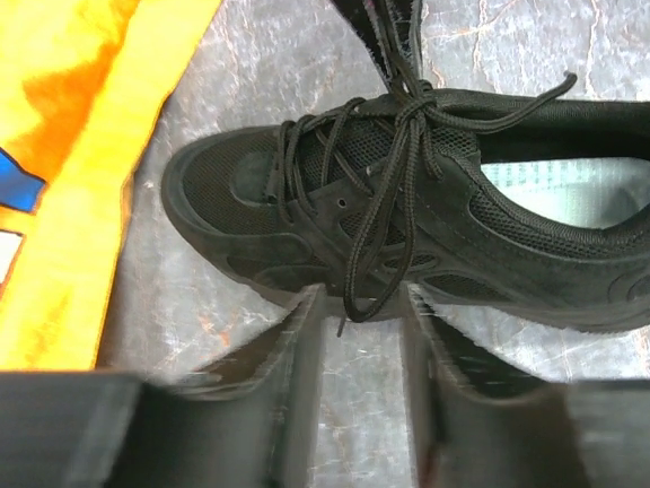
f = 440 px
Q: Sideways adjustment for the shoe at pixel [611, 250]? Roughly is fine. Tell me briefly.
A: Something like 3 inches to the right.
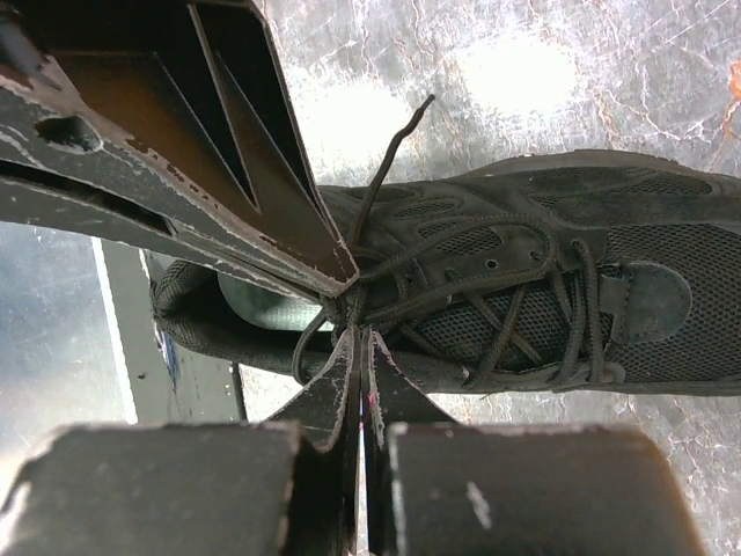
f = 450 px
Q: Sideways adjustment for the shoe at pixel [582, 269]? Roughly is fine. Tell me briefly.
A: Something like 3 inches to the right.
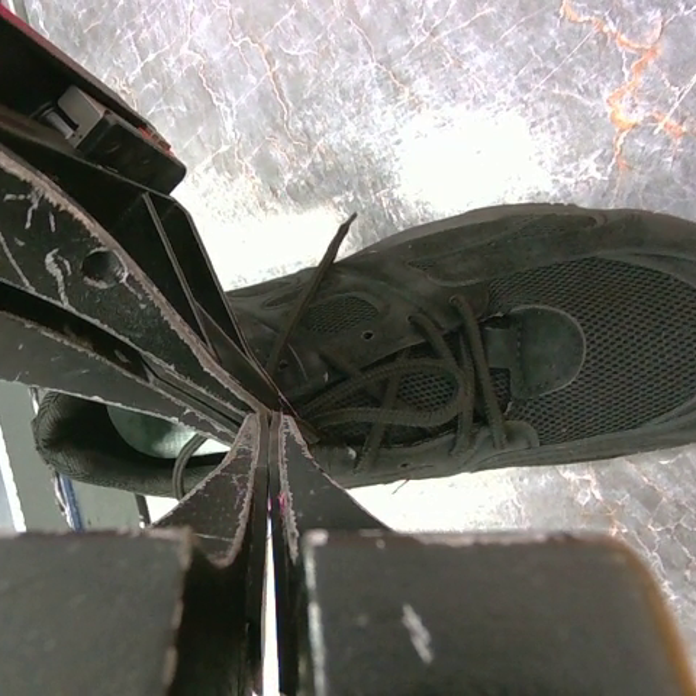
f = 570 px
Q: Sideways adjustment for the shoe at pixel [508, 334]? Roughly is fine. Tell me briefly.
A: Something like 3 inches to the right.
